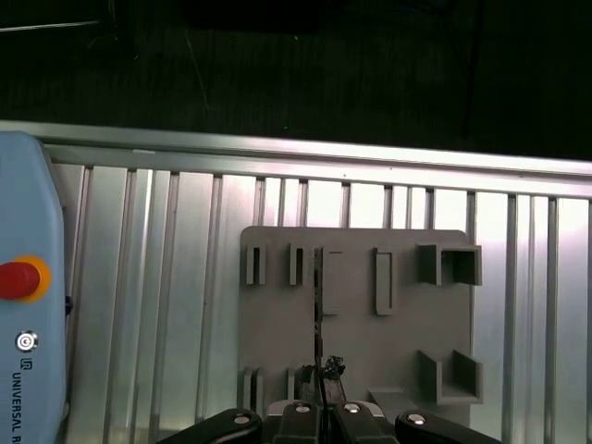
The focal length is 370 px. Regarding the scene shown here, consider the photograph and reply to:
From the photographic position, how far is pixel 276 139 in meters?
0.337

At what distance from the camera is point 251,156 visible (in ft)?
1.111

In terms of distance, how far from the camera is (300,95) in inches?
44.66

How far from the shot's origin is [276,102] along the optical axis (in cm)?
113.1

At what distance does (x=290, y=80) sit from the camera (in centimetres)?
113.7

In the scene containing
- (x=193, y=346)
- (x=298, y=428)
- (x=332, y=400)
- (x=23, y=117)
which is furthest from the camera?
(x=23, y=117)

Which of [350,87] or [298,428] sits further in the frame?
[350,87]

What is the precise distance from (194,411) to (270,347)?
8.8 centimetres

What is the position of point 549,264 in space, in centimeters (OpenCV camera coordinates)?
(23.7, 3.6, 33.9)

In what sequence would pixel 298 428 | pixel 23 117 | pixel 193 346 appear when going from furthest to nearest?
pixel 23 117 → pixel 193 346 → pixel 298 428

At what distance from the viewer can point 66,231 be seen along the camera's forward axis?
1.058ft

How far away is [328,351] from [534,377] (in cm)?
19.2

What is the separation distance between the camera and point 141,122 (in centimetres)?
111.6

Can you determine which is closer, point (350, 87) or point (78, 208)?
point (78, 208)

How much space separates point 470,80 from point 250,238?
1.005m

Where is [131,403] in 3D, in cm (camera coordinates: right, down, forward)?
(-14.5, 15.7, 32.0)

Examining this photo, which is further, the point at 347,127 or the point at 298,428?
the point at 347,127

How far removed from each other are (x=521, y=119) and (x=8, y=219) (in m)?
1.322

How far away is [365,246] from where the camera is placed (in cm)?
32.8

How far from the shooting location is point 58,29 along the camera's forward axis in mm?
1116

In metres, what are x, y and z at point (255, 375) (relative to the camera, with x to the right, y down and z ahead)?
(-0.035, 0.128, 0.314)

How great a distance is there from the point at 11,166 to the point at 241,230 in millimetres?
194

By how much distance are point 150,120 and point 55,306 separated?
0.947 m
